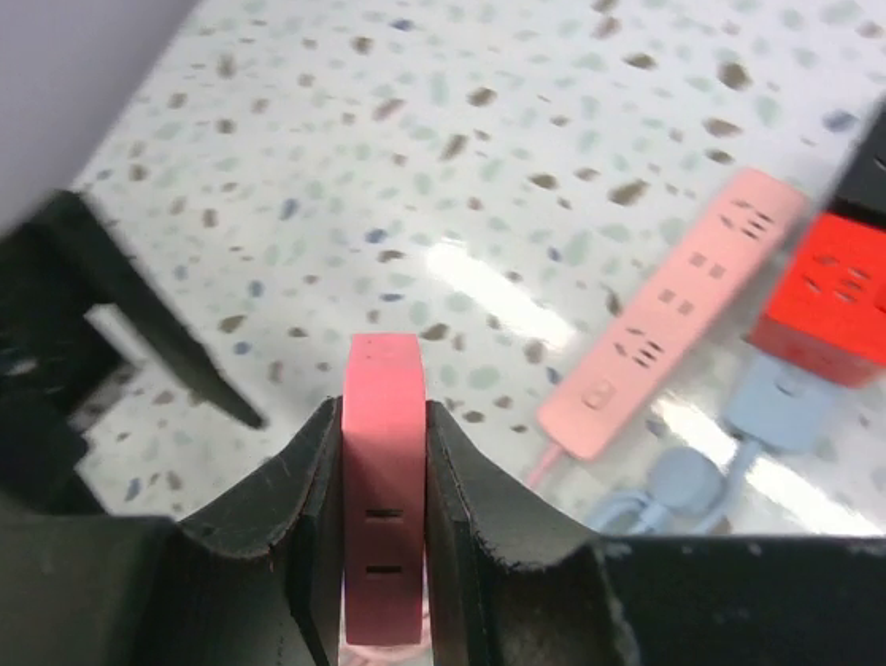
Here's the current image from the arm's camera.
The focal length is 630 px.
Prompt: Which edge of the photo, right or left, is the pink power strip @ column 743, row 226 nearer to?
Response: Right.

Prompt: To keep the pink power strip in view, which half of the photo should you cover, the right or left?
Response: Left.

